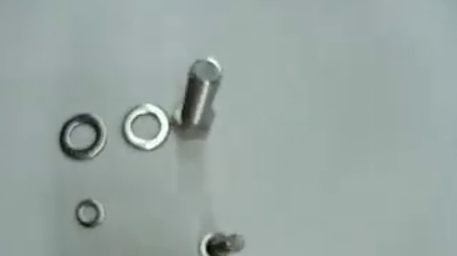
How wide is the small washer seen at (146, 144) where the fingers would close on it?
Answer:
Around 3.3cm.
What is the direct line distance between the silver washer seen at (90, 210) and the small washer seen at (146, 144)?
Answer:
Around 6.1cm.
